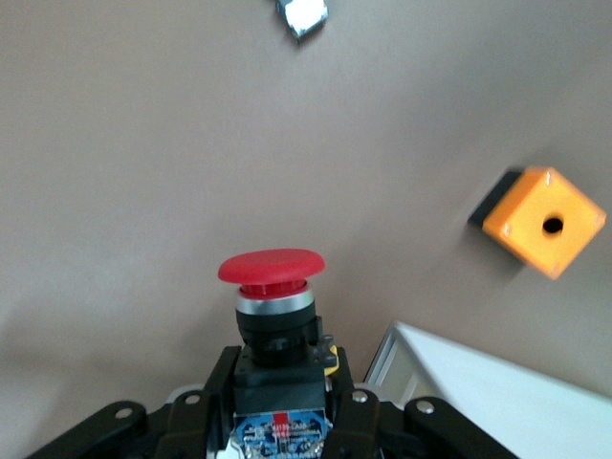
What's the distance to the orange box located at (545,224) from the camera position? approximately 347 millimeters
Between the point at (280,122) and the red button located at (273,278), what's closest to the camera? the red button located at (273,278)
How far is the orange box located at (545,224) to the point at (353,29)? approximately 262 millimeters
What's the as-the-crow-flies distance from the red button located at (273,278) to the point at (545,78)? approximately 393 millimeters
